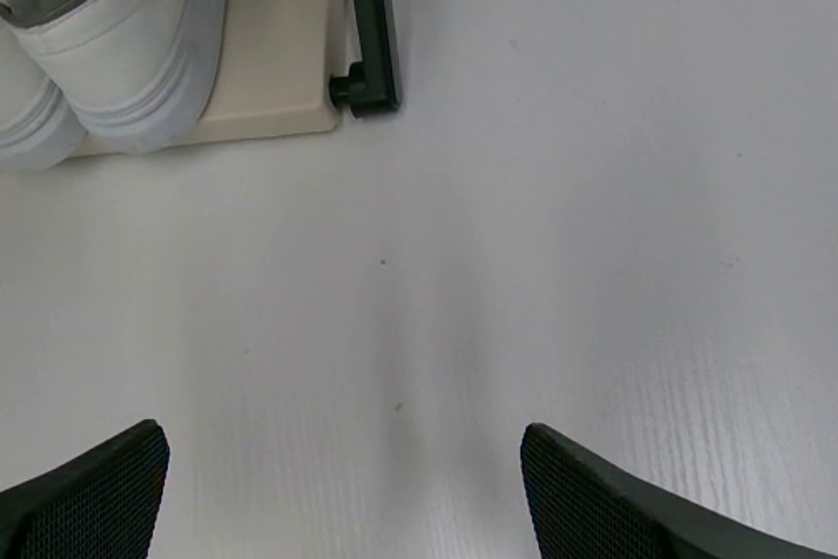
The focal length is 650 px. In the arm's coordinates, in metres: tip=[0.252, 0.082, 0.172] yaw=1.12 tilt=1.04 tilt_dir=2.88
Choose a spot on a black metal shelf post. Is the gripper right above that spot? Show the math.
Black metal shelf post: at (369, 89)
Spot straight below the gripper: (449, 443)
Offset right in the image ~ -0.031 m
Offset up in the image ~ 0.165 m
Image right, in the arm's axes = (cos(yaw), sin(yaw)) = (cos(1.12), sin(1.12)) = (0.436, 0.900)
Image up, in the arm's axes = (-sin(yaw), cos(yaw)) = (-0.900, 0.436)
Move = offset right * image right + offset up * image up = -0.031 * (0.436, 0.900) + 0.165 * (-0.900, 0.436) = (-0.162, 0.044) m
New position = tip + move = (0.252, 0.082) + (-0.162, 0.044) = (0.090, 0.126) m
Distance to move = sqrt((-0.162)**2 + 0.044**2) = 0.168 m
Lined up (within 0.02 m)? 0.168 >= 0.02, so no
